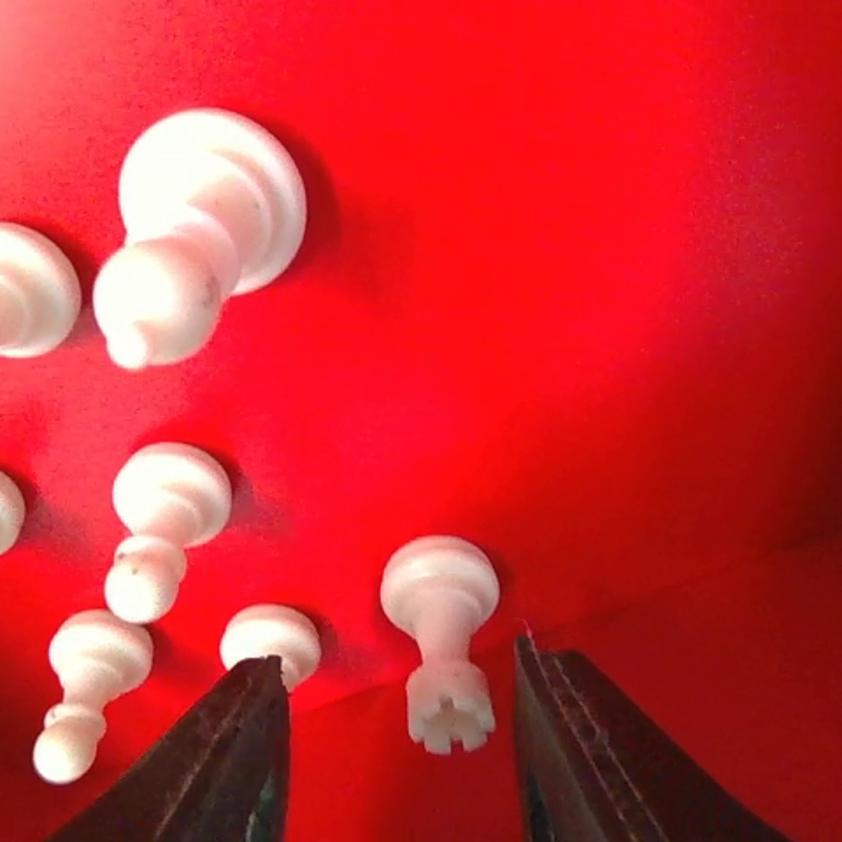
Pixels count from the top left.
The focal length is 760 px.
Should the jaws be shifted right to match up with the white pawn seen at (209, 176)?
No
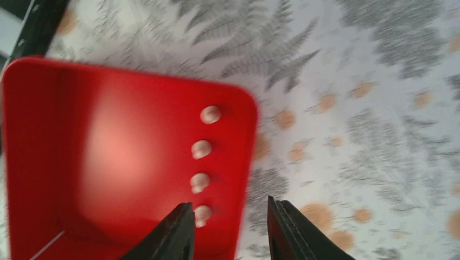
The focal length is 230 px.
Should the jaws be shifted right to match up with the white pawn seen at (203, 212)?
No
